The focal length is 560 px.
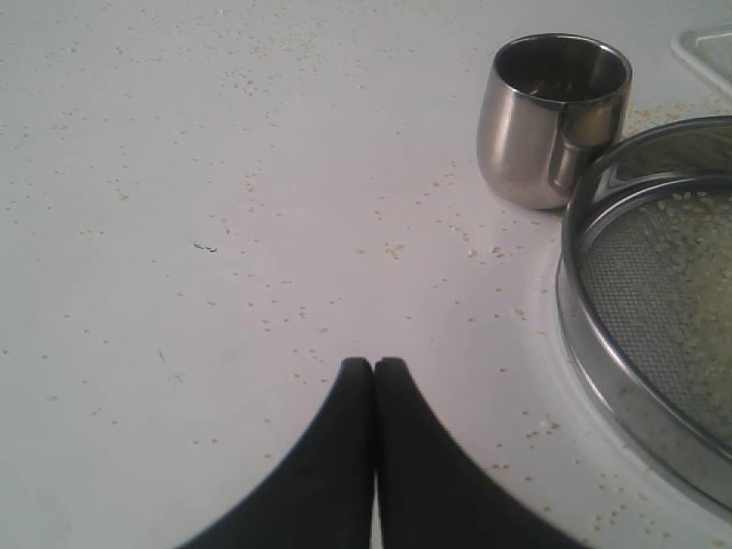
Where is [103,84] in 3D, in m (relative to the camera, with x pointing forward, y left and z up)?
(0.461, 0.211, 0.134)

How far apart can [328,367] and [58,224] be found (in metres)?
0.201

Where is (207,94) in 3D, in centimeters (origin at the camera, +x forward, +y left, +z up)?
(44.2, 12.2, 12.1)

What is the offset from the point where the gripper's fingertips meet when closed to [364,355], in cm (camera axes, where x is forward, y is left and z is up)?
(15.1, 0.1, -1.9)

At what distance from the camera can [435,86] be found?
432mm

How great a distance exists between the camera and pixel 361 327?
282 millimetres

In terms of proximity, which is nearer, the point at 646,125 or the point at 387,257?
the point at 387,257

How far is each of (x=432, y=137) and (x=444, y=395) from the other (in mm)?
196

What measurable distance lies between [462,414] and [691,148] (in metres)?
0.194

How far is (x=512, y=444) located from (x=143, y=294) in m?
0.201

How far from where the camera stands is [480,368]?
0.262 metres

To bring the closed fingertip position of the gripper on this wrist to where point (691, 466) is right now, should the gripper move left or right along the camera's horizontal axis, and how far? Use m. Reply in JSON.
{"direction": "right", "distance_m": 0.116}

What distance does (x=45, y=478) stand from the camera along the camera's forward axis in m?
0.237

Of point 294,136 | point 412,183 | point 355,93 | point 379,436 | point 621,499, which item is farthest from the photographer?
point 355,93

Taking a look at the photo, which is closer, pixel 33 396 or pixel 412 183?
pixel 33 396

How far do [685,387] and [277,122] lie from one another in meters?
0.302

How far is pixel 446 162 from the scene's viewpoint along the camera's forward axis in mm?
368

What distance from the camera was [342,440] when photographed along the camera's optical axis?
0.273ft

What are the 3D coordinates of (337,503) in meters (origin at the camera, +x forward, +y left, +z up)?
(0.068, 0.003, -0.030)

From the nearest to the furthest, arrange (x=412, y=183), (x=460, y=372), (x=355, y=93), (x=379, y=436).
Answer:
(x=379, y=436) → (x=460, y=372) → (x=412, y=183) → (x=355, y=93)

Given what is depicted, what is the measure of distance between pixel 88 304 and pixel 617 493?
0.266 metres

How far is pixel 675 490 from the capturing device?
0.725 ft

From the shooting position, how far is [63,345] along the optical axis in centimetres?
28.4

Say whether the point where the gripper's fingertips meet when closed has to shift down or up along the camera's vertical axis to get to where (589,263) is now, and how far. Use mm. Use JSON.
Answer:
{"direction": "up", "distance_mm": 24}

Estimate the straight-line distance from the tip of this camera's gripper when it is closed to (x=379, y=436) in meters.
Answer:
0.028

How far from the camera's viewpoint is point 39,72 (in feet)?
1.569

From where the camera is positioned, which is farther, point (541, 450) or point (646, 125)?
point (646, 125)
